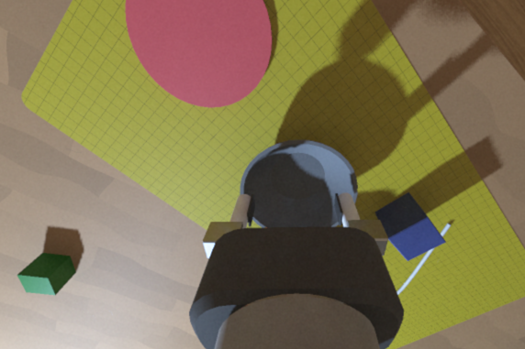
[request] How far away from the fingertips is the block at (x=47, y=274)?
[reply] 29.2 centimeters
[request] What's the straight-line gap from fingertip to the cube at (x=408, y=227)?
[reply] 10.8 centimeters
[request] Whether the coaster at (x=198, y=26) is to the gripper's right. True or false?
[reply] False
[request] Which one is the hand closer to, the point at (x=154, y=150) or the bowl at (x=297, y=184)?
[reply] The bowl at (x=297, y=184)
